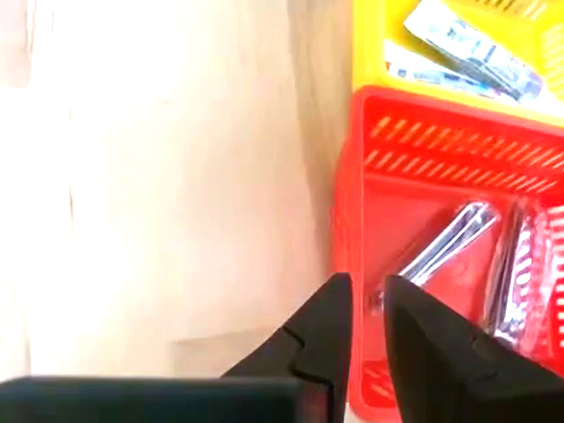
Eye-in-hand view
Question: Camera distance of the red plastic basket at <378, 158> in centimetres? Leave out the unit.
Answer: 19.5

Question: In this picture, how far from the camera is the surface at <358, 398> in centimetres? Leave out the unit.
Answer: 12.9

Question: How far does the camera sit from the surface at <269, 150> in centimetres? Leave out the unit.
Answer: 20.2

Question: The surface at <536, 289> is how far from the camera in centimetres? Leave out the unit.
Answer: 20.8

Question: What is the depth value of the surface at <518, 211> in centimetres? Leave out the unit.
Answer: 22.2

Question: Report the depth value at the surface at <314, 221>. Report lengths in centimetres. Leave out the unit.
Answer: 20.0

